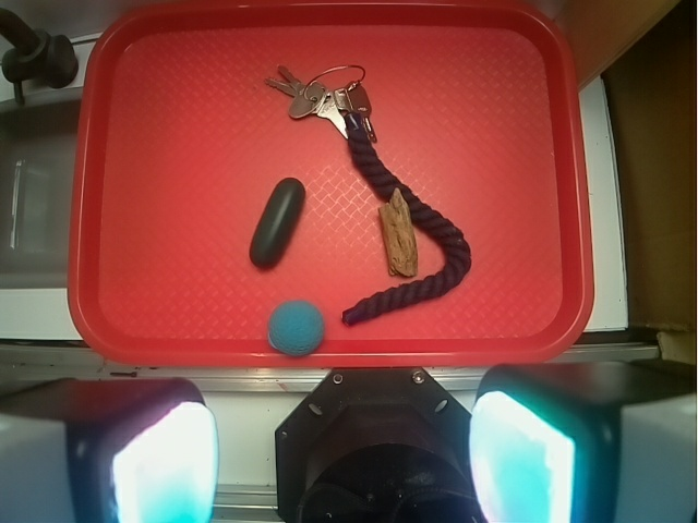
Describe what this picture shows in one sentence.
A red tray seen from above holds a bunch of keys, a dark twisted rope, a piece of wood, a dark green rounded object and a blue ball, with parts of a gripper at the bottom edge.
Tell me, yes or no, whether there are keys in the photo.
Yes, there are keys on a ring.
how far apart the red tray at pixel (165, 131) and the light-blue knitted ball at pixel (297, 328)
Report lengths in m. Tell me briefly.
Roughly 0.197m in a straight line.
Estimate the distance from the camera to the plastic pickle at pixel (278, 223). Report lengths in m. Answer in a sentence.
I'd estimate 0.266m.
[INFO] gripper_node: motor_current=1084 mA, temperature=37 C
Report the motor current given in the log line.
1084 mA
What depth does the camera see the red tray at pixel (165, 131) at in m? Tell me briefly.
About 0.293m.
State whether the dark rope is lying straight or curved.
Curved
